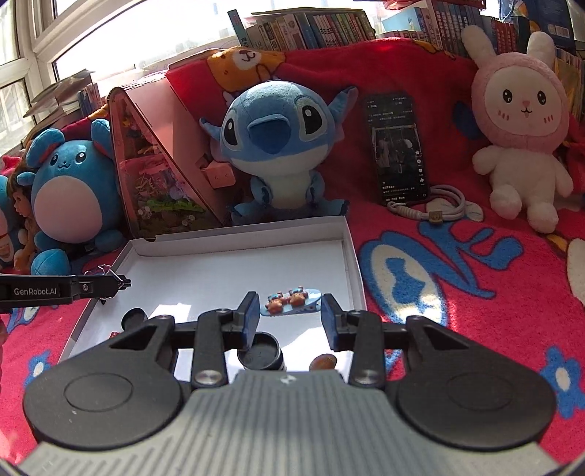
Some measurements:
Query: Is the shallow white cardboard box at (234, 241) nearer than 0.8 m to the camera or not?
Result: Yes
Query: Is the brown nut at (323, 362) nearer than 0.08 m to the camera or not?
Result: No
Query: Is the phone at (398, 146) nearer than 0.7 m to the camera or not?
Result: Yes
Query: Is the surface at (467, 32) nearer than 0.6 m to the camera or not?
Result: Yes
Query: Is the surface at (509, 262) nearer than 0.1 m to the camera or not?
Result: No
Query: Is the surface at (142, 104) nearer than 0.44 m to the camera or not?
Result: Yes
Query: Which is further off, the surface at (510, 323) or the surface at (449, 265)?
Result: The surface at (449, 265)
Query: Of the surface at (116, 134) and the surface at (353, 322), which lies nearer to the camera?
Result: The surface at (353, 322)
